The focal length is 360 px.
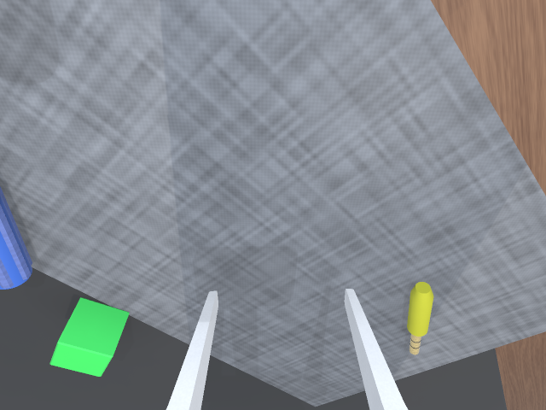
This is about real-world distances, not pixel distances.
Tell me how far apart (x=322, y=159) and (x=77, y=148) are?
0.107 metres

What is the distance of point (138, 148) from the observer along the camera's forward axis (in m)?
0.156

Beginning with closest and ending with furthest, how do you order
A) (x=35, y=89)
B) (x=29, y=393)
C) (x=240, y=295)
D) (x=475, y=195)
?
(x=35, y=89) → (x=475, y=195) → (x=240, y=295) → (x=29, y=393)

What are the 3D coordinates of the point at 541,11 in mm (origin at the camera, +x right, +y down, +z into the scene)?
(622, -448, 832)

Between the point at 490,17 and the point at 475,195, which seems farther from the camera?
the point at 490,17

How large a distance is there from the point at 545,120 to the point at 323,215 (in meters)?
1.136

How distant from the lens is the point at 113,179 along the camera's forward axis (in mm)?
167

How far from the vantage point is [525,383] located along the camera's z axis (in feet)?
6.677

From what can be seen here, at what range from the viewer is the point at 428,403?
1.047 feet

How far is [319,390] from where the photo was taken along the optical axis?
30.7 cm

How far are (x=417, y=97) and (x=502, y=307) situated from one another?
0.160 meters

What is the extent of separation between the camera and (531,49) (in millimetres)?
887

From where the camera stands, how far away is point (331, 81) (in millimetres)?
135

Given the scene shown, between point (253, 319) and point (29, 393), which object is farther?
point (29, 393)

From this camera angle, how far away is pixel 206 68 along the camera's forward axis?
13.3 centimetres

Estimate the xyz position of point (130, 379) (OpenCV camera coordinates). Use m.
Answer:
(-0.120, 0.148, 0.304)

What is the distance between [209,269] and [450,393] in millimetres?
244
